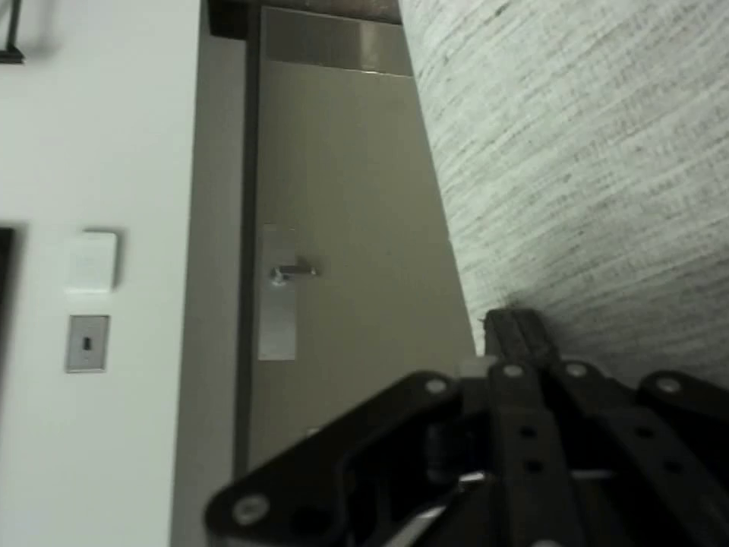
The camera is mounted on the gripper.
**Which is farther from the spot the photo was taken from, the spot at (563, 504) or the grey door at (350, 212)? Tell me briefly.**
Probably the grey door at (350, 212).

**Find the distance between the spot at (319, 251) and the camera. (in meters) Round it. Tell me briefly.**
Close to 1.9 metres.

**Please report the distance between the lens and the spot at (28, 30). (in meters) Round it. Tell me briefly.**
Somewhere near 1.3 metres.

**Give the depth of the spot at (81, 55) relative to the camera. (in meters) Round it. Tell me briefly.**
About 1.3 metres.

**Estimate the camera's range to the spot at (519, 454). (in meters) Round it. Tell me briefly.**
Roughly 0.1 metres.

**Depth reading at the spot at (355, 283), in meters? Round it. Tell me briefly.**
About 1.9 metres.

